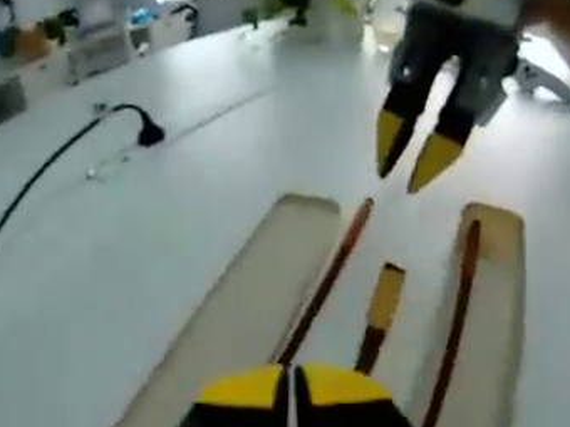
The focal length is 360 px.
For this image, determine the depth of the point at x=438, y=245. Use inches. 9.2 in
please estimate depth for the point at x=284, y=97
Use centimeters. 49.4 cm
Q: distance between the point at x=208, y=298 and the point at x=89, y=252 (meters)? 0.122 m
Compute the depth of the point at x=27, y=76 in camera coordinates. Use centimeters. 186.8 cm
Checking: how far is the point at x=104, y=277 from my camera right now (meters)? 0.233 m
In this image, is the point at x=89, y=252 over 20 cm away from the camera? Yes
